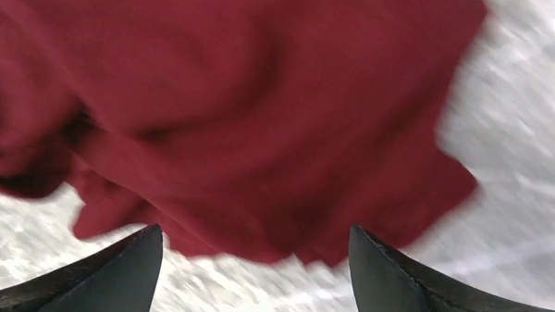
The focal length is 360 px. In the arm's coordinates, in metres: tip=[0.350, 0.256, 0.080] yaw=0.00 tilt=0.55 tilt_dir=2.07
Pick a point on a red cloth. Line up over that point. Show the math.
Red cloth: pixel (247, 110)
Spot straight below the gripper: (269, 210)
Gap right in the image ≈ -0.001 m
Gap up in the image ≈ 0.051 m
Image right, in the arm's axes = (cos(yaw), sin(yaw)) = (cos(0.00), sin(0.00)) = (1.000, 0.000)
Image up, in the arm's axes = (-sin(yaw), cos(yaw)) = (0.000, 1.000)
Move = gap right × image right + gap up × image up = -0.001 × (1.000, 0.000) + 0.051 × (0.000, 1.000) = (-0.001, 0.051) m
Target = tip + move = (0.350, 0.256) + (-0.001, 0.051) = (0.349, 0.307) m
Length of the move = √((-0.001)² + 0.051²) = 0.051 m
Already lined up (within 0.02 m)? 0.051 ≥ 0.02, so no
